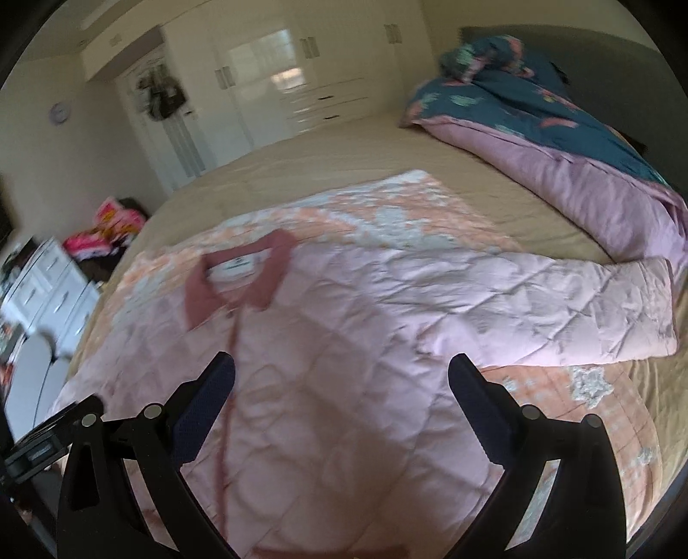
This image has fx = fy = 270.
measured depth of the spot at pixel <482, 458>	16.6 cm
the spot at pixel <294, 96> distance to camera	193.9 cm
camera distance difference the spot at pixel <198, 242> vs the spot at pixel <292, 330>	28.7 cm
